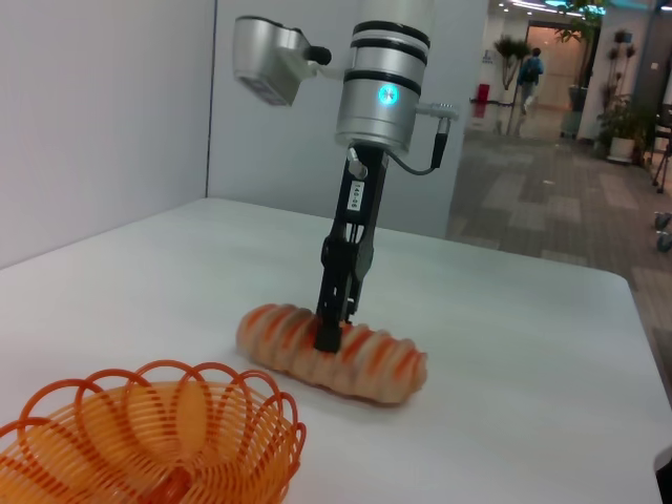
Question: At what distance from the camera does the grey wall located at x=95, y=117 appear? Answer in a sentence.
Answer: Its depth is about 66.8 cm.

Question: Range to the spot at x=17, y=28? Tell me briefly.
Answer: Close to 55.3 cm.

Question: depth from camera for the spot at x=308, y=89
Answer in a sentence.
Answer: It's 86.6 cm away.

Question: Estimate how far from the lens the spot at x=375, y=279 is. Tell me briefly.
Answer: Estimated at 66.7 cm.

